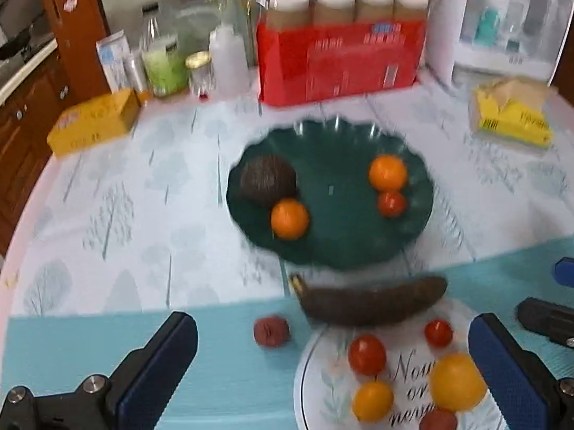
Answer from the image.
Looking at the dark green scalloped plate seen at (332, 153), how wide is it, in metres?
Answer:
About 0.239 m.
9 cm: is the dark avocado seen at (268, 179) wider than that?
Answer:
Nope.
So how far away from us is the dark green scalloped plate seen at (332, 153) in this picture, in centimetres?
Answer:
About 42.8 cm.
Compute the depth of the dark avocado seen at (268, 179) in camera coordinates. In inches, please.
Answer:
About 12.9 in.
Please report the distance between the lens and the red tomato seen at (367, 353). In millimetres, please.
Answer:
About 251 mm.
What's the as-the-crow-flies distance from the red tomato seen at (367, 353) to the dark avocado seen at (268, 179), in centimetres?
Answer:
About 19.5 cm.
